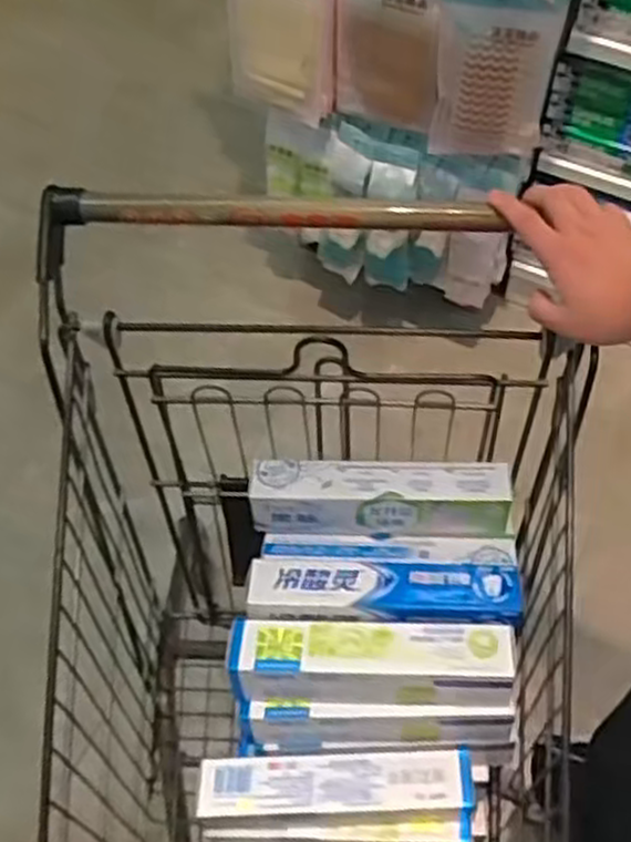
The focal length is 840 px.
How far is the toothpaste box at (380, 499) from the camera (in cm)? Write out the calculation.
Edge pixels: (248, 497), (512, 501)
Actual size ≈ 23.3 cm
Size in pixels = sqrt((512 - 248)^2 + (501 - 497)^2) = 264 px
Distance = focal length * actual size / size in pixels = 840 * 23.3 / 264 = 74.1 cm
